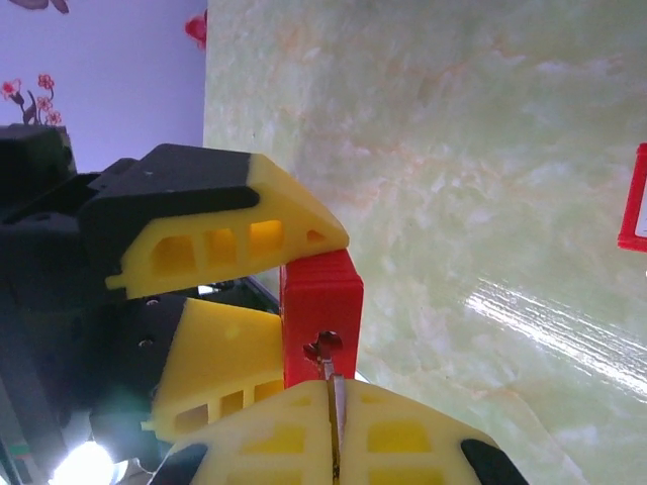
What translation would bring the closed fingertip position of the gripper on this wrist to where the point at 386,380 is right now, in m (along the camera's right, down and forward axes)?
(0.049, 0.078, 0.236)

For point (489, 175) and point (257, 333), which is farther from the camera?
point (489, 175)

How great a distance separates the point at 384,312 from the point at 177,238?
24.9 centimetres

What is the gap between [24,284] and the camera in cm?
8.2

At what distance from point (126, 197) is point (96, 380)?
68 millimetres

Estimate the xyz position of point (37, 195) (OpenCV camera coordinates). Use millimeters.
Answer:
(-71, -12, 96)

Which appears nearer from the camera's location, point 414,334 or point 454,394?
point 454,394

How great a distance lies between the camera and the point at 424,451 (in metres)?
0.061

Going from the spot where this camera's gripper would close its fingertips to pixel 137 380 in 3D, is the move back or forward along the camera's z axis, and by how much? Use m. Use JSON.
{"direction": "forward", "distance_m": 0.024}

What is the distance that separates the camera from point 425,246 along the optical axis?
0.285 metres

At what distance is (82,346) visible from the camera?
0.112 metres

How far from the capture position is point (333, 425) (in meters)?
0.068

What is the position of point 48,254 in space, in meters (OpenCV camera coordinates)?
(-0.058, 0.002, 0.081)

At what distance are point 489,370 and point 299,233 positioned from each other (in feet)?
0.654

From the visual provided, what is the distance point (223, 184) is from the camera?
0.094 m

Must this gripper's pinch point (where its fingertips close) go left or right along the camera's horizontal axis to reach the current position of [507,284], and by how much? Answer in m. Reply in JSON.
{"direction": "right", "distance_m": 0.108}

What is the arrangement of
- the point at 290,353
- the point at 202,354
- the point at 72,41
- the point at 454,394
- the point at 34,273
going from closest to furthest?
1. the point at 34,273
2. the point at 290,353
3. the point at 202,354
4. the point at 454,394
5. the point at 72,41

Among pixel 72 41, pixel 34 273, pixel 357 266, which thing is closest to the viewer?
pixel 34 273

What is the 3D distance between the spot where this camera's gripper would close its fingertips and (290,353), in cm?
1.9

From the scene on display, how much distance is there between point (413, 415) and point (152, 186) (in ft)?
0.240

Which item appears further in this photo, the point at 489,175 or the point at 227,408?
the point at 489,175

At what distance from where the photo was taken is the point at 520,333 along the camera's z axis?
9.13 inches

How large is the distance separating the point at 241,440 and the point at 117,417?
6.0cm

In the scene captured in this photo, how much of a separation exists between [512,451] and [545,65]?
22.7 cm

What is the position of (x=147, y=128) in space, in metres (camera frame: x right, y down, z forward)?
(-0.309, -0.197, 0.674)

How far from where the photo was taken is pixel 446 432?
0.213ft

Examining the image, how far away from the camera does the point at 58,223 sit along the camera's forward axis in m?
0.082
